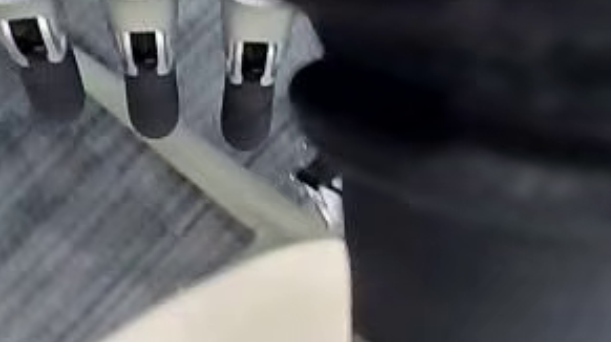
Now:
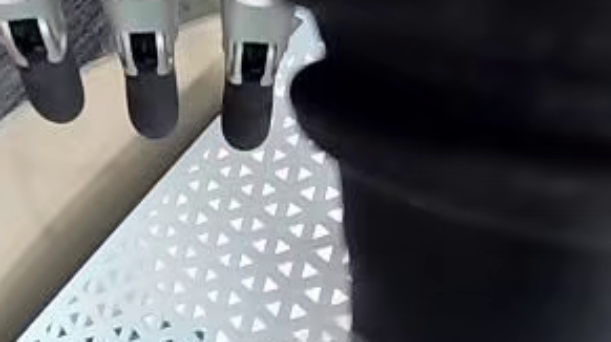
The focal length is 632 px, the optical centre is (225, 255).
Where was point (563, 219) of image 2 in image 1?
on the gripper
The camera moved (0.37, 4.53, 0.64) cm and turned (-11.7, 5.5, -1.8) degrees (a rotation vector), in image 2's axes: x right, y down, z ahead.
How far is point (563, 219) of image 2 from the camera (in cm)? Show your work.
Match in image 1: it moves with the camera, so can't triangulate
Estimated depth ≈ 4.5 cm
